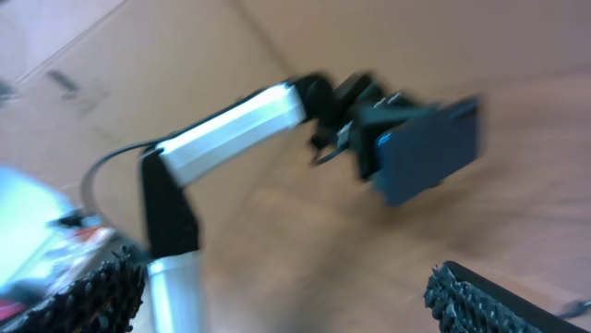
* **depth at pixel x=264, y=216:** 88.1 cm.
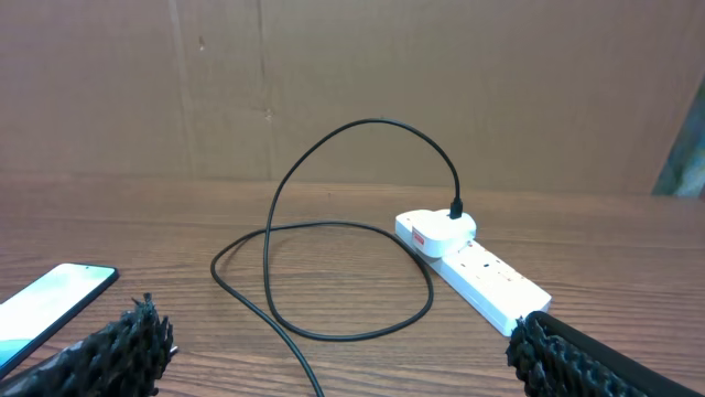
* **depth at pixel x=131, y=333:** 7.8 cm.
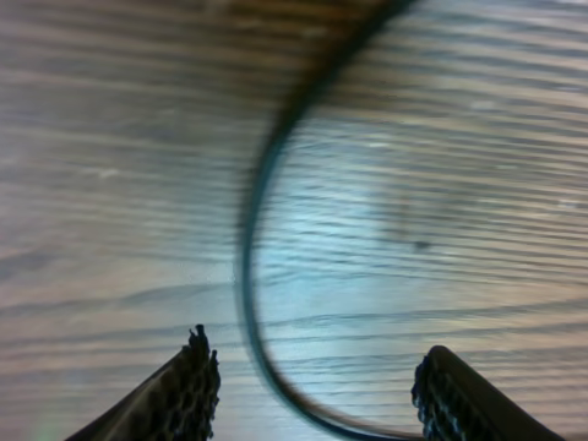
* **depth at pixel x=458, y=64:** 8.4 cm.
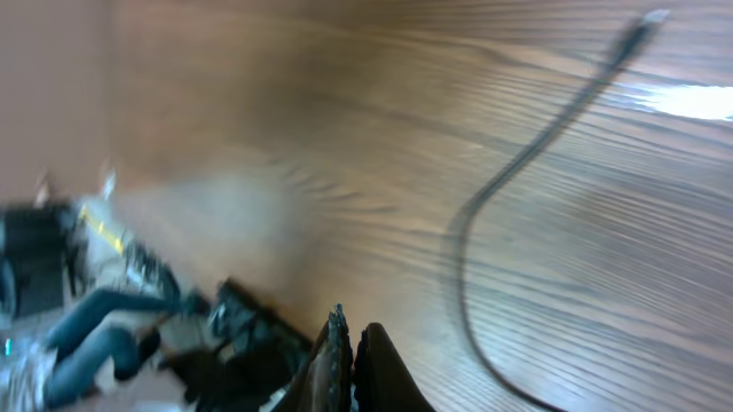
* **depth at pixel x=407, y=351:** 38.6 cm.
